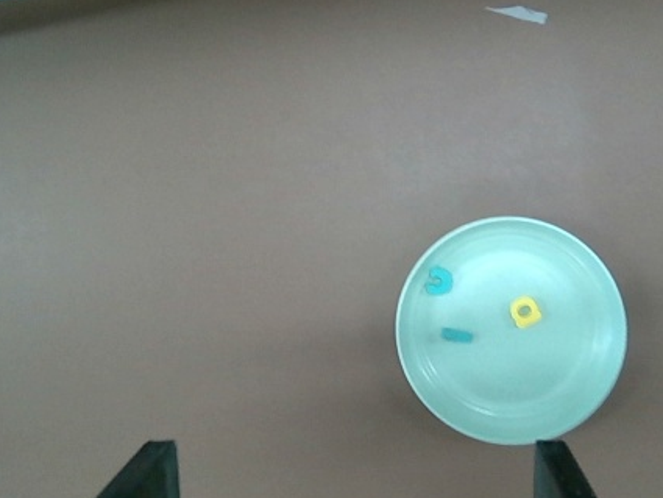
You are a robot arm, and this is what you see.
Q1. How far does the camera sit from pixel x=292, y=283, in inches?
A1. 23.1 inches

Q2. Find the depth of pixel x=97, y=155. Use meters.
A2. 0.630 meters

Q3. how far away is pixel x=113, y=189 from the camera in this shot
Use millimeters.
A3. 627 millimeters

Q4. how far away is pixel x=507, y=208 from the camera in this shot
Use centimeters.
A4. 53.6 centimeters

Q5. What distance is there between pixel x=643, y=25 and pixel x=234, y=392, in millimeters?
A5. 510 millimeters

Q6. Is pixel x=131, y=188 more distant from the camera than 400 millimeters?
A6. yes

